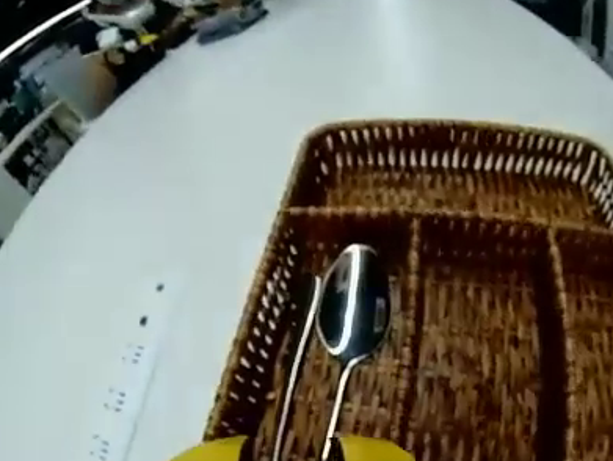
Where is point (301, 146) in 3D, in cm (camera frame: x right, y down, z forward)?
(-0.3, -6.4, 24.7)

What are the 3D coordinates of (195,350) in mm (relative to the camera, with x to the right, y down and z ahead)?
(-75, 80, 205)

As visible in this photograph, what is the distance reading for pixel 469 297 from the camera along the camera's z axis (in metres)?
0.180

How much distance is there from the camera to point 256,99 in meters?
0.428

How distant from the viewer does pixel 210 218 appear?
288 millimetres

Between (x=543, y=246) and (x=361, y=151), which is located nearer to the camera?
(x=543, y=246)

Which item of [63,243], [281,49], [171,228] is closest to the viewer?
[171,228]

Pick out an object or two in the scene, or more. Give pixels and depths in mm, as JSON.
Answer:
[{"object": "brown wicker cutlery basket", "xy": [452, 134], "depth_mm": 233}]

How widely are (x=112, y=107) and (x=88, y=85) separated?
0.463 meters

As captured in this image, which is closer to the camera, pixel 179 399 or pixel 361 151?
pixel 179 399

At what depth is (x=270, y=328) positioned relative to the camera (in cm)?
18.2

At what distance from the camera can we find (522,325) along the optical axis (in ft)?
0.524

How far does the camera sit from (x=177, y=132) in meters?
0.438

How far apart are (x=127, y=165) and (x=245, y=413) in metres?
0.406

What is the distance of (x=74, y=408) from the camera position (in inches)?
7.65

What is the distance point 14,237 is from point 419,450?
2.308ft

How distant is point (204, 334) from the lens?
0.212 metres
